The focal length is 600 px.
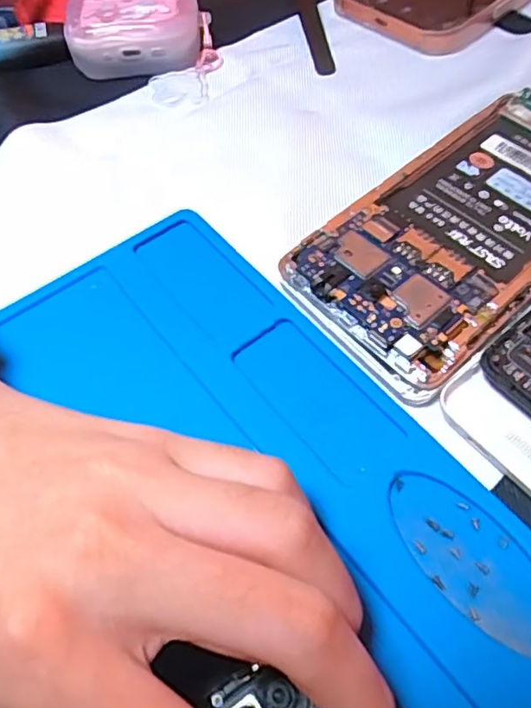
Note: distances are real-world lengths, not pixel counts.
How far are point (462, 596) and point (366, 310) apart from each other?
0.086 m

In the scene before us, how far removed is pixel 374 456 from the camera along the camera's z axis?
18.0 centimetres

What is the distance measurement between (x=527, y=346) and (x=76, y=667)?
147 millimetres

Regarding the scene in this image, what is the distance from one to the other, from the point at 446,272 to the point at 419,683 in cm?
11.9

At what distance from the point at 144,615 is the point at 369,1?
0.314 metres

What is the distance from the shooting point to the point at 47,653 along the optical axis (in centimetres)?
11.2

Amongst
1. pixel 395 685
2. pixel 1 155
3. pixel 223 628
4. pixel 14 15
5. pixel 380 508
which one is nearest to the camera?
pixel 223 628

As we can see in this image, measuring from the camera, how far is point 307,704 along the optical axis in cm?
14.2

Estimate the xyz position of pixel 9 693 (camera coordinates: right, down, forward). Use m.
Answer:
(-0.045, 0.059, 0.113)

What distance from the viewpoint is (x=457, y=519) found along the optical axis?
16.8 centimetres

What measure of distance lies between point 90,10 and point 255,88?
0.093 meters

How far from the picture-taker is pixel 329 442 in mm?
185

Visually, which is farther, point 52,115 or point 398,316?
point 52,115

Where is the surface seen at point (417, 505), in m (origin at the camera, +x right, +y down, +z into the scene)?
(0.043, 0.042, 0.171)

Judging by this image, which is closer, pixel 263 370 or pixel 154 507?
pixel 154 507

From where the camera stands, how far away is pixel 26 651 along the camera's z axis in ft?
0.368

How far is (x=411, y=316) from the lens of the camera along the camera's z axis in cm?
18.9

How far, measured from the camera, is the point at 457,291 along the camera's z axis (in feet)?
0.633

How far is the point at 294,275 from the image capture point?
206 mm

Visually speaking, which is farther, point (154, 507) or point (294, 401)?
point (294, 401)

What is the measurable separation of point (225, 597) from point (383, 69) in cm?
26.2

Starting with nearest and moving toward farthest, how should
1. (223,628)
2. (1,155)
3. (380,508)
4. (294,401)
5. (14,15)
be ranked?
(223,628)
(380,508)
(294,401)
(1,155)
(14,15)

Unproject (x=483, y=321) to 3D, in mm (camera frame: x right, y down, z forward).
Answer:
(70, -11, 189)
